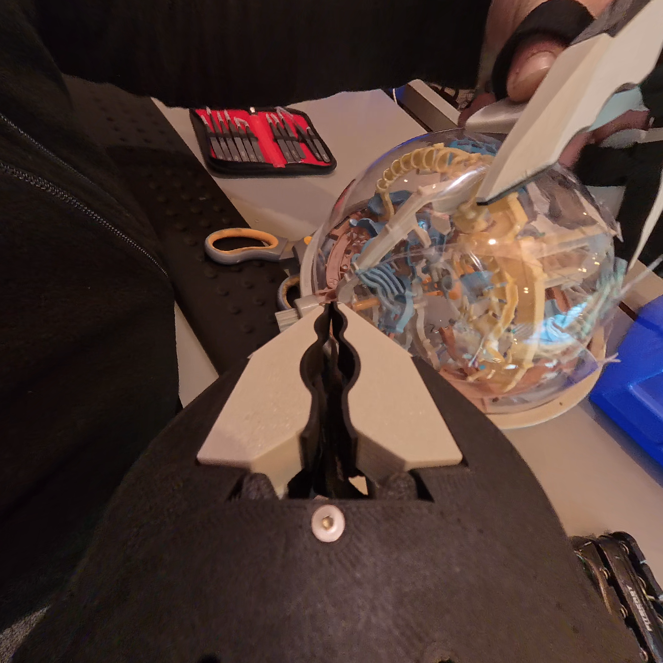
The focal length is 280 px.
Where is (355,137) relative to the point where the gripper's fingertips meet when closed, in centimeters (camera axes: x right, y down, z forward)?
(4.2, -33.1, 34.4)

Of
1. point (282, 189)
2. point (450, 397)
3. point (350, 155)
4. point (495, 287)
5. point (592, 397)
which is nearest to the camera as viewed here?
point (450, 397)

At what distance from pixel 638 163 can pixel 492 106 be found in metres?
0.10

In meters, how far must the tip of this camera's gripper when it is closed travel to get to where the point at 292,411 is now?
0.09

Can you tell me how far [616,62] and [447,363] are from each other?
0.13 meters

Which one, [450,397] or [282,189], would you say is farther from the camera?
[282,189]

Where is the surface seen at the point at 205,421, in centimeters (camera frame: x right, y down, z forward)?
(-3.3, 2.3, 7.2)

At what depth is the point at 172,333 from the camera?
20.9 centimetres

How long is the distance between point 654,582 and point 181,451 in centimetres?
35.8

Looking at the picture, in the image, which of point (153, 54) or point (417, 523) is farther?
point (153, 54)

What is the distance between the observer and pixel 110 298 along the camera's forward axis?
6.03 inches

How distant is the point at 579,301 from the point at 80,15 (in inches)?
14.14

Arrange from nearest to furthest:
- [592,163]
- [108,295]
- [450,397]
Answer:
[450,397] < [108,295] < [592,163]

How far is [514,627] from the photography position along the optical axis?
0.04 meters

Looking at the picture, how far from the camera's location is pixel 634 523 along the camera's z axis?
0.25 meters

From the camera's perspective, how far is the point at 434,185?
0.14m

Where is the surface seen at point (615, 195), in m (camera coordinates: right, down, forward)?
(0.182, -0.087, 0.178)

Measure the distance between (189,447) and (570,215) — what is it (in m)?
0.18

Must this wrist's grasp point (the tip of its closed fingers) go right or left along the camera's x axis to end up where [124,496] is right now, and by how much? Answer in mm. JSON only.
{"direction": "left", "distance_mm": 43}

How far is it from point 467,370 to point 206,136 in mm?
444

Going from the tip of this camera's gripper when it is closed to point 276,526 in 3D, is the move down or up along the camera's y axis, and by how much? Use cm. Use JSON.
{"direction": "down", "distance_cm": 4.9}

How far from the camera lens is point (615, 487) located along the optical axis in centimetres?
26.6

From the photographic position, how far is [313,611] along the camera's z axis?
4.0 cm

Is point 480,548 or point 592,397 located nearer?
point 480,548

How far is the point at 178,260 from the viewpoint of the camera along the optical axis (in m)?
0.25

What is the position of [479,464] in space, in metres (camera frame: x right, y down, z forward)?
(0.034, 0.030, 0.063)

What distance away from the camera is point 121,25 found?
0.20 metres
